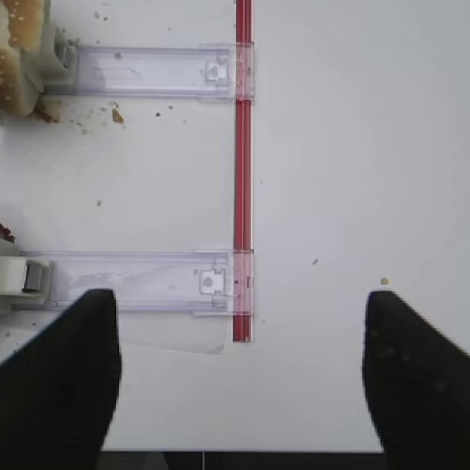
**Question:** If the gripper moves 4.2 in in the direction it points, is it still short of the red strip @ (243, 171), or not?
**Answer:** yes

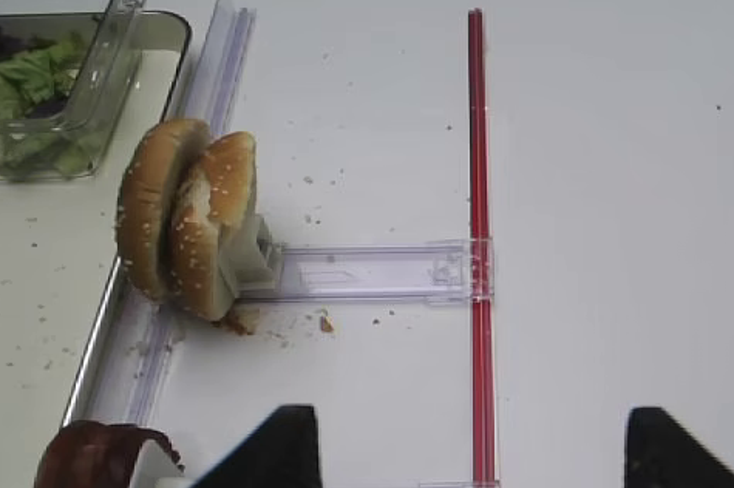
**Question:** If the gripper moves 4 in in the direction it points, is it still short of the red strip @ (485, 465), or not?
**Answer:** yes

